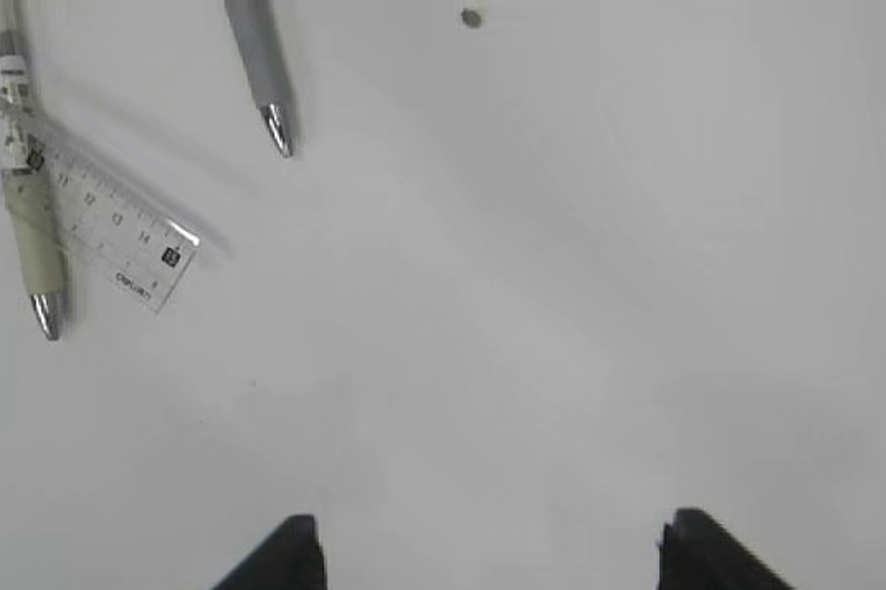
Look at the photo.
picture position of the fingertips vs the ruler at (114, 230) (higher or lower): lower
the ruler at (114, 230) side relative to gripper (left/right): left
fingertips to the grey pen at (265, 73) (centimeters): 19
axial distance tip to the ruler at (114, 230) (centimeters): 15
